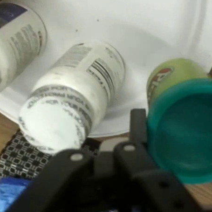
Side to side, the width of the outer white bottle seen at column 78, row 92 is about 4.3 cm.
